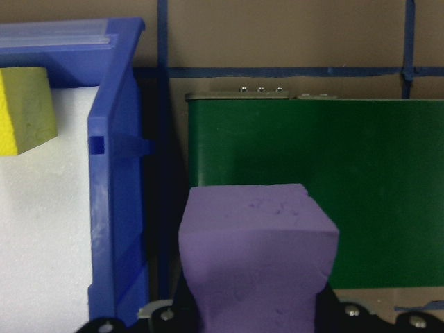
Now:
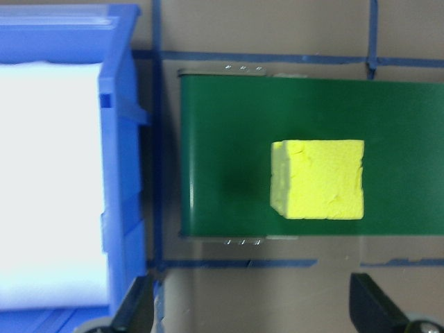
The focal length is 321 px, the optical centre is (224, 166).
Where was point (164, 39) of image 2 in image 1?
[172, 54]
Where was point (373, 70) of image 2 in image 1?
[409, 82]
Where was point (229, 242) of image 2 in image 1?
hidden
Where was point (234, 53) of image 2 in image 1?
[248, 67]
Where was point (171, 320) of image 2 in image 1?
out of view
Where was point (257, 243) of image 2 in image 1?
hidden
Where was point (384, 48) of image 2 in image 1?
[422, 56]
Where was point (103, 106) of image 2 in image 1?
[92, 152]
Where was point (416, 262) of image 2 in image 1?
out of view
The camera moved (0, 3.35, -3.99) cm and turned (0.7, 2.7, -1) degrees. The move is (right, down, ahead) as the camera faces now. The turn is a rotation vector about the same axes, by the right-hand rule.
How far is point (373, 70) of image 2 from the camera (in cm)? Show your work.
Match in image 1: (409, 82)
Lens distortion: small
Corrected for the turn = (409, 82) rotated by (-0.7, -2.7, 1) degrees = (390, 91)
Parallax in y = 91 − 70 = 21 px
Pixels from centre = 91 − 166 = -75 px
Depth = (focal length × move down − pixels from centre × move ahead) ÷ parallax = (321 × 3.35 − (-75) × (-3.99)) ÷ 21 = (1075.35 − 299.25) ÷ 21 = 776.1 ÷ 21 = 37.0 cm
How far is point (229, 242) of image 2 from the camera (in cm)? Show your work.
Match in image 1: hidden, so can't triangulate
Estimated depth ≈ 36.7 cm
